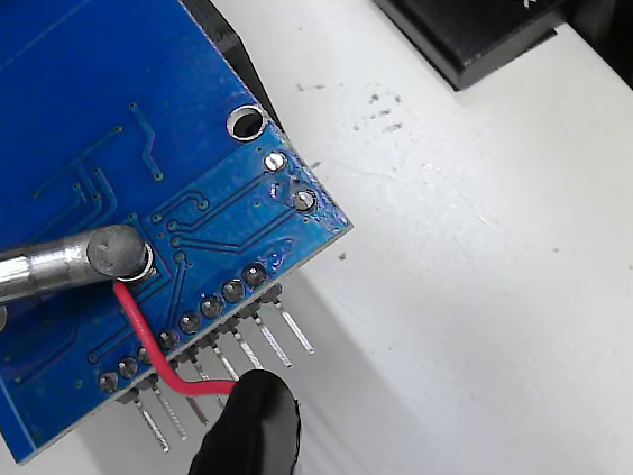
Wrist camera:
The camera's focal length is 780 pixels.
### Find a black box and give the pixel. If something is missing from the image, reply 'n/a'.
(479, 8)

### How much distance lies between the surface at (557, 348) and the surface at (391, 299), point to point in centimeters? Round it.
5 centimetres

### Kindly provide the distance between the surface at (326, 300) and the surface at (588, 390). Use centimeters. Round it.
8 centimetres

